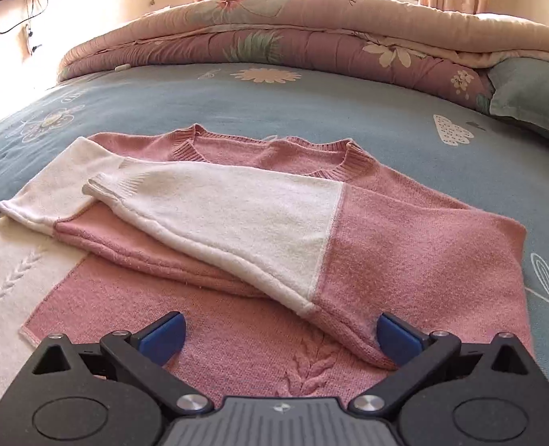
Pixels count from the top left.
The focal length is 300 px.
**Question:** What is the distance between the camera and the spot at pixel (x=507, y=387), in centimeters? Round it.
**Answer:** 5 cm

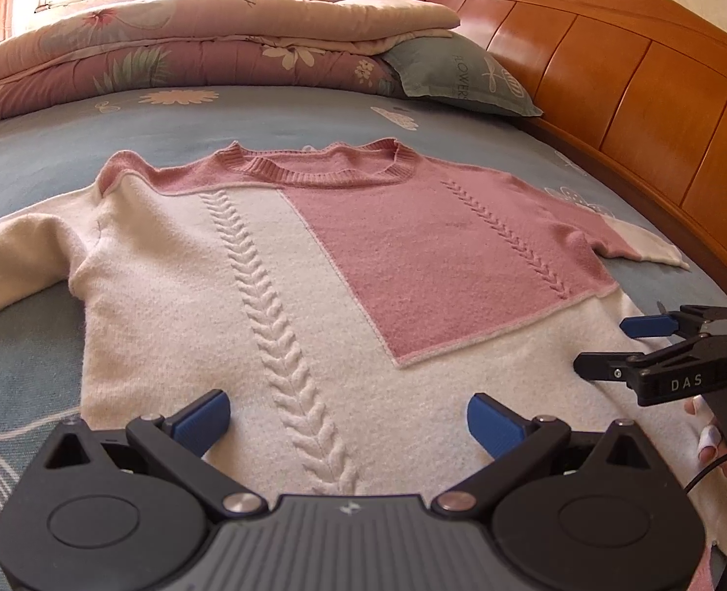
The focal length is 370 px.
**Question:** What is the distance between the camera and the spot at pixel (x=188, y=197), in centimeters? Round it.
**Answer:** 26 cm

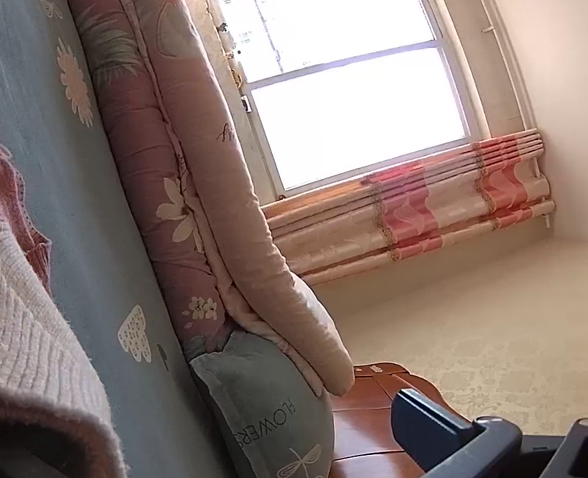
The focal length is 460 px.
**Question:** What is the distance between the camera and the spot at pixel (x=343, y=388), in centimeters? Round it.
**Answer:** 93 cm

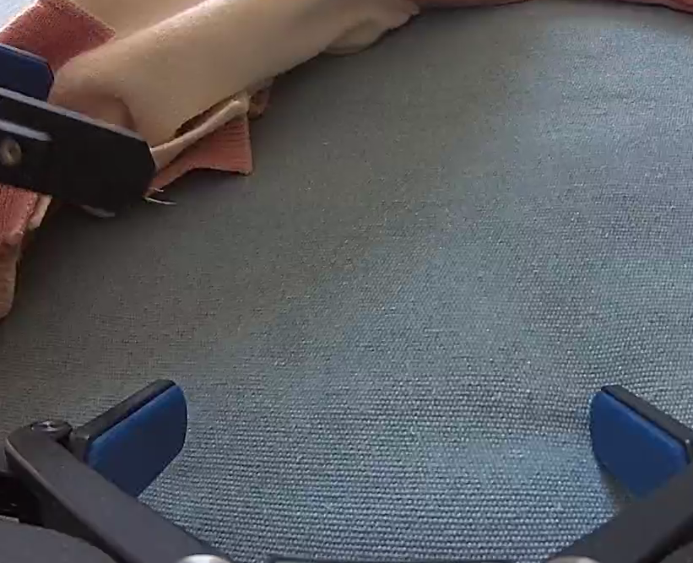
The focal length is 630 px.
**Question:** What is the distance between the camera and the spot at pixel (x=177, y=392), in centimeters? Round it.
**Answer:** 13 cm

